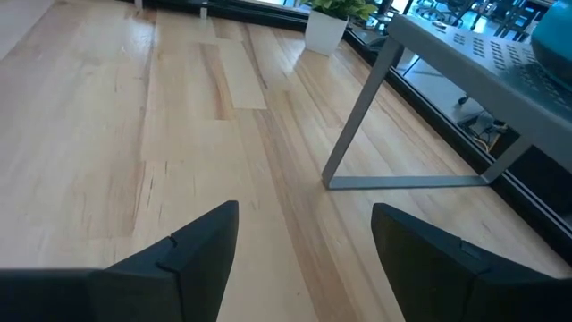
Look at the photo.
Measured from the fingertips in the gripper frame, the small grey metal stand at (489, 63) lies 9 cm to the right, 5 cm up and 5 cm forward.
